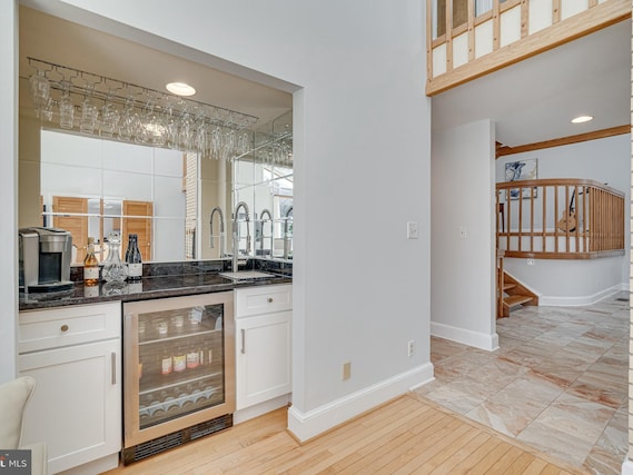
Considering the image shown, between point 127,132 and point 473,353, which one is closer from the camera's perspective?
point 127,132

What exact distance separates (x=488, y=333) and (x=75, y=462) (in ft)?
11.0

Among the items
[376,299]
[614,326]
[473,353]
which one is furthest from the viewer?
[614,326]

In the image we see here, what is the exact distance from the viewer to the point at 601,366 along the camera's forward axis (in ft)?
9.44

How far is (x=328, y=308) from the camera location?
77.6 inches

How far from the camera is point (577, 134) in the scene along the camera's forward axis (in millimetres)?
3721

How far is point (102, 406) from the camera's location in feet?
5.06

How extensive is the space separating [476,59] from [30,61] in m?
2.78

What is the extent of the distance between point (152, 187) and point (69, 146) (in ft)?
1.85

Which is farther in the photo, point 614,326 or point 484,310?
point 614,326

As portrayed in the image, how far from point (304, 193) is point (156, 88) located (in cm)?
133

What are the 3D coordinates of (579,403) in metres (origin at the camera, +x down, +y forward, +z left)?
(1.15, 2.24, -1.81)

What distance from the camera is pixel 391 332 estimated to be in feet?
7.59

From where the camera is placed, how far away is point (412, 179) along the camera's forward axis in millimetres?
2441

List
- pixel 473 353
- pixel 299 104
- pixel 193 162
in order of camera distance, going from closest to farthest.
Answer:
pixel 299 104, pixel 193 162, pixel 473 353

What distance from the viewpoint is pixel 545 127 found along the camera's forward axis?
3.45 m

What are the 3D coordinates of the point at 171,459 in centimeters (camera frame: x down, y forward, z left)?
(119, 169, 77)

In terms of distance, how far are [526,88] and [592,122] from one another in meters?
1.47

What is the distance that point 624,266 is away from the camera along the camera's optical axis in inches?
267

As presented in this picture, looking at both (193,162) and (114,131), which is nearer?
(114,131)

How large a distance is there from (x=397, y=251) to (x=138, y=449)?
1.96 meters

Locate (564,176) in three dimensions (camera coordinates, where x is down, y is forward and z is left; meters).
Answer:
(-1.32, 7.01, -5.36)

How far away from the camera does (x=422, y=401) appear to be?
2.29 m
